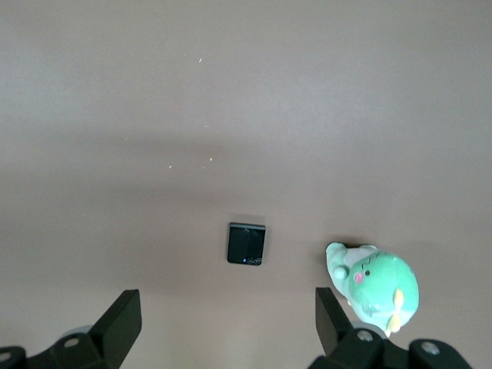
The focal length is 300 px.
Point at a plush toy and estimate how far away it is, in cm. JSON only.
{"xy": [378, 284], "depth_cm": 43.9}
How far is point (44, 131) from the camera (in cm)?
56.6
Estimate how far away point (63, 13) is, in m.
0.525
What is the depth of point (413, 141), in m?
0.561
